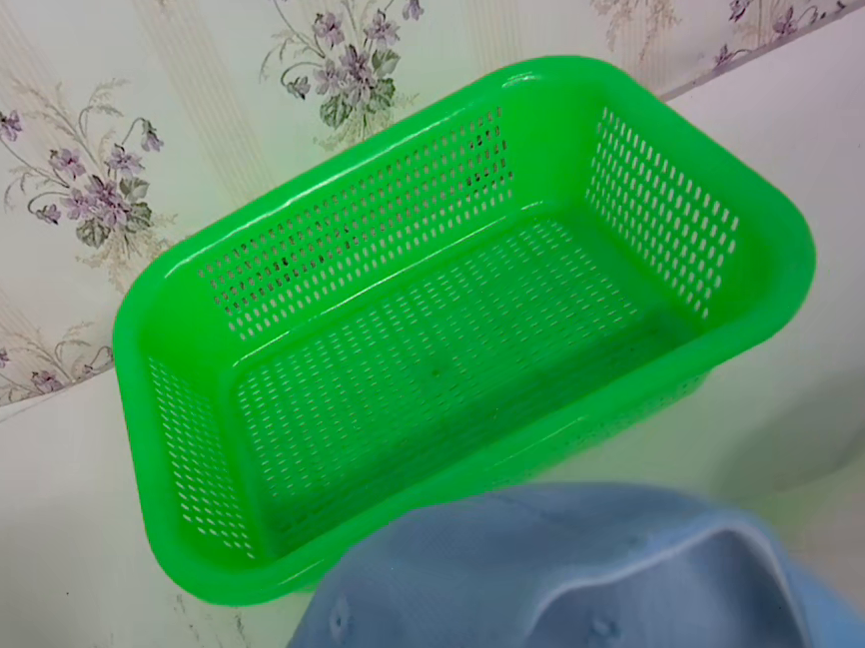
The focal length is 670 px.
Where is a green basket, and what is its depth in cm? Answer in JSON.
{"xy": [506, 278], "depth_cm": 49.9}
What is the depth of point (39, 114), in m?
0.465
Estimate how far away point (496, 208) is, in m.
0.520
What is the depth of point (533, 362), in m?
0.453
